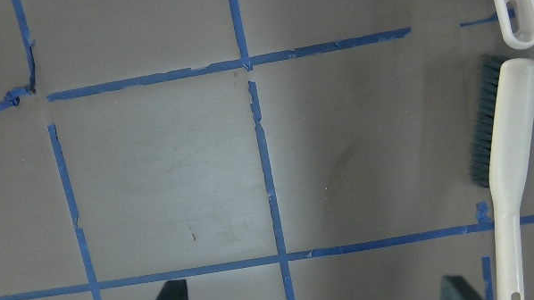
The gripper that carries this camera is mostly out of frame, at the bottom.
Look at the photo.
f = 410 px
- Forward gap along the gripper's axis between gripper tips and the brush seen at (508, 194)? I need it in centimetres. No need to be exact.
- The forward distance from the fingertips along the gripper's axis to the brush seen at (508, 194) is 26cm.
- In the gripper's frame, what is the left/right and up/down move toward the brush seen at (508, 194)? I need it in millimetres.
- The in-plane displacement from the gripper axis to the brush seen at (508, 194) amounts to 221mm right and 27mm down.
